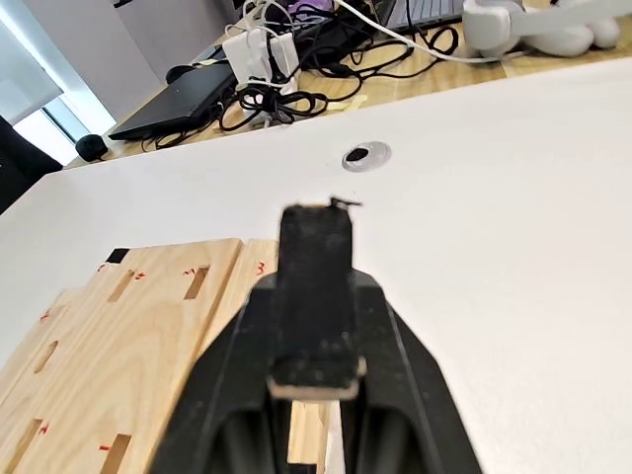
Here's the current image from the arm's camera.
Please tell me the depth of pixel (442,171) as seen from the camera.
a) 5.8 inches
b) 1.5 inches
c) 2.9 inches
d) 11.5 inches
d
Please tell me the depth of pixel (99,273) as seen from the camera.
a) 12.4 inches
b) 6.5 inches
a
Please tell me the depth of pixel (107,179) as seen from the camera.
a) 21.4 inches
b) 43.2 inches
a
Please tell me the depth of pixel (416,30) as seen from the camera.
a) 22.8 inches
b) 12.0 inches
a
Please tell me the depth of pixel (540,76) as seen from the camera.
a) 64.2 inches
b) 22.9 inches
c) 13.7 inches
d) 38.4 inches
c
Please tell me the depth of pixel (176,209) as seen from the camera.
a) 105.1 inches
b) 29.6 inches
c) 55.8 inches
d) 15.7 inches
d
